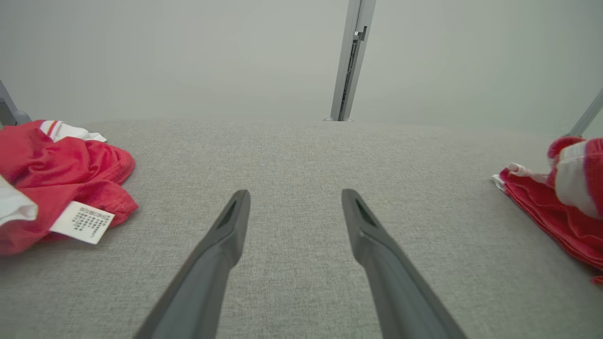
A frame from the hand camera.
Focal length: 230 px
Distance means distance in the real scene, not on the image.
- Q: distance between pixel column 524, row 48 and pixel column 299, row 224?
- Approximately 946 millimetres
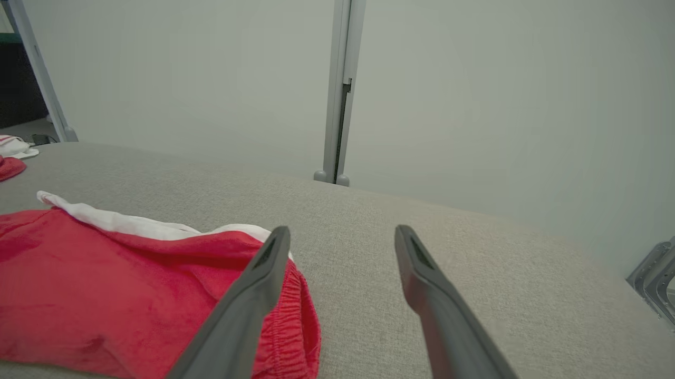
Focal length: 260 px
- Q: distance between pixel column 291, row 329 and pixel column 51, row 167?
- Approximately 517 millimetres
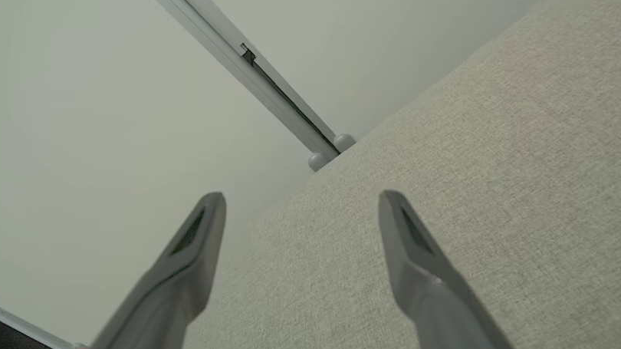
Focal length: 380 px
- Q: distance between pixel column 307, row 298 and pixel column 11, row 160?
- Approximately 784 millimetres
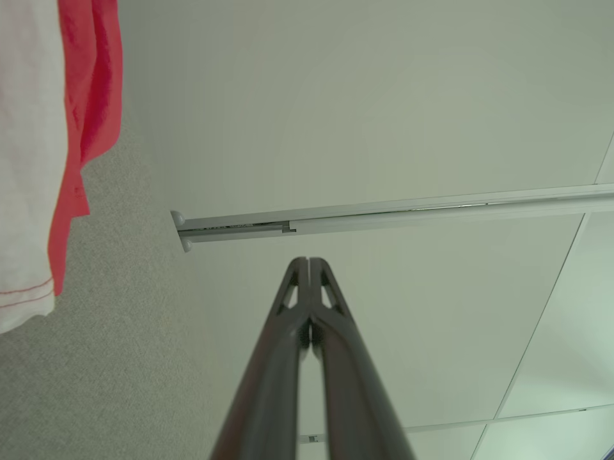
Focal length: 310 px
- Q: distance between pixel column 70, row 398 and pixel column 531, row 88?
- Approximately 754 millimetres
